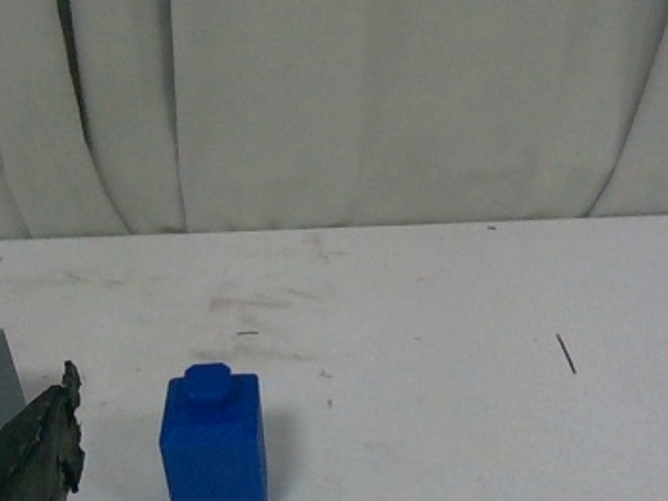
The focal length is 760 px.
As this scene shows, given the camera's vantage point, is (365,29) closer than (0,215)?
Yes

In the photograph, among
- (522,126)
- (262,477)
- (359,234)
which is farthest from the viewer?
(359,234)

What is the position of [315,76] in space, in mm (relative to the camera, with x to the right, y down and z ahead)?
(-13, -125, 540)

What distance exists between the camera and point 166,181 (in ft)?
1.949

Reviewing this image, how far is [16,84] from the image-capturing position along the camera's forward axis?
0.513 meters

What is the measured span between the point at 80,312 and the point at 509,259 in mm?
333

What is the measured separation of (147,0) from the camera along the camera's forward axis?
492 mm

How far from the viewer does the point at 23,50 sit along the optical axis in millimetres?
497

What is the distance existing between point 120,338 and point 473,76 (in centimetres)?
31.5

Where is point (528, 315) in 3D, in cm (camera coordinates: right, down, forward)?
(13.8, 4.6, 54.9)

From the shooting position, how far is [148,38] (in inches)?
20.02

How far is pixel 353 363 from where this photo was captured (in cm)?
50.5

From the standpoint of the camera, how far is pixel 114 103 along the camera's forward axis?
53.5 centimetres

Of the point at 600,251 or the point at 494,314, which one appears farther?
the point at 600,251

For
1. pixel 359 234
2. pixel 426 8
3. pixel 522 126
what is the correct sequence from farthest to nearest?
1. pixel 359 234
2. pixel 522 126
3. pixel 426 8

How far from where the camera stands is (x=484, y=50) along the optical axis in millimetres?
539

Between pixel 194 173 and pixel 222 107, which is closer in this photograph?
pixel 222 107

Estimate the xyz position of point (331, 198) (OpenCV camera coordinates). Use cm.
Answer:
(-0.3, -4.3, 62.2)

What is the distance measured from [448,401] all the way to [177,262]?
249mm

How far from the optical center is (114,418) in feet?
1.511

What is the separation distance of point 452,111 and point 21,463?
1.708ft

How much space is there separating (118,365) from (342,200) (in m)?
0.228

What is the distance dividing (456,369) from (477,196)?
184mm
